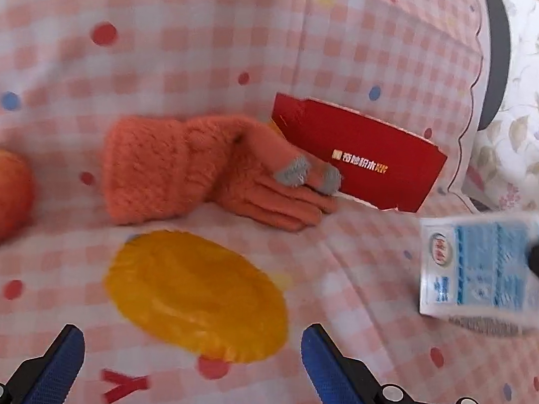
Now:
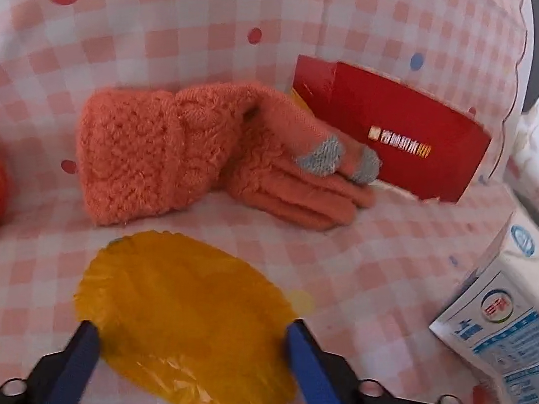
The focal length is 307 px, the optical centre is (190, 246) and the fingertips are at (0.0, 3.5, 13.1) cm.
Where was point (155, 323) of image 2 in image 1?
[174, 293]
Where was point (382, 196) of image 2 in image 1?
[344, 204]
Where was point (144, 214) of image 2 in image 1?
[155, 217]
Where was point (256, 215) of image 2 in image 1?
[242, 220]
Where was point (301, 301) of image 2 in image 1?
[282, 281]
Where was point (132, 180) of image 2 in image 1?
[147, 189]
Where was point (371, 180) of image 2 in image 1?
[334, 191]
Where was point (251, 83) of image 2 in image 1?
[240, 115]
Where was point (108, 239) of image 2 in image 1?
[127, 235]
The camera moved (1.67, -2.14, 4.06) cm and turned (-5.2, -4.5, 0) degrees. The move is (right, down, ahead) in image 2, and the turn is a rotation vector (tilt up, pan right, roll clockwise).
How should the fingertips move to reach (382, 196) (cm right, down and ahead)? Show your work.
In image 1: (344, 204)
Lens distortion: too large to triangulate
Depth ≈ 17.6 cm
Right of the camera ≈ 12.9 cm
Down from the camera ≈ -3.4 cm
Offset = (right, down, depth) − fingertips = (12.9, -3.4, 17.6) − (0.0, 3.5, 13.1) = (12.9, -6.9, 4.5) cm
Between the fingers? no
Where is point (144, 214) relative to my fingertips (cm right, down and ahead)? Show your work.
In image 1: (155, 217)
Lens distortion: small
Corrected for the turn = (155, 217) rotated by (5.2, 4.5, 0) degrees = (179, 189)
Shift in x = 179 − 144 = 35 px
Pixels from centre = 179 − 190 = -11 px
Depth = (focal length × move right − pixels from centre × move ahead) / shift = (307 × 1.67 − (-11) × 4.06) / 35 = (512.69 − (-44.66)) / 35 = 557.35 / 35 = 15.9 cm
Right of the camera = (x − centre x) × depth / focal length = (144 − 190) × 15.9 / 307 = -2.4 cm
Down from the camera = (y − centre y) × depth / focal length = (214 − 246) × 15.9 / 307 = -1.7 cm
Offset = (right, down, depth) − fingertips = (-2.4, -1.7, 15.9) − (0.0, 3.5, 13.1) = (-2.4, -5.2, 2.8) cm
Between the fingers? no
